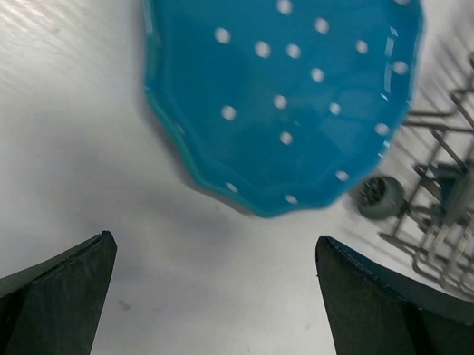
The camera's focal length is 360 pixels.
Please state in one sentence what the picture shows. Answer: The picture shows a blue plate with white spots beside a grey wire rack, with two dark gripper fingers in the foreground.
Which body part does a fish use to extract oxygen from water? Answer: Its gills
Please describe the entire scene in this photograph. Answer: A blue plate with white spots and a scalloped edge is partly visible at the top, above a pale, smooth surface. A grey wire rack with a small round wheel stands at the right. Two dark gripper fingers extend into view from the lower corners.
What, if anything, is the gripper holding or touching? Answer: The gripper does not appear to be holding or touching anything.
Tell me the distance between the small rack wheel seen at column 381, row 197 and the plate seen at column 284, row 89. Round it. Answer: roughly 0.11 meters
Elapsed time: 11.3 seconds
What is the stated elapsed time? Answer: 11.3 seconds
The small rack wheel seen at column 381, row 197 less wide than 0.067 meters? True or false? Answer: True
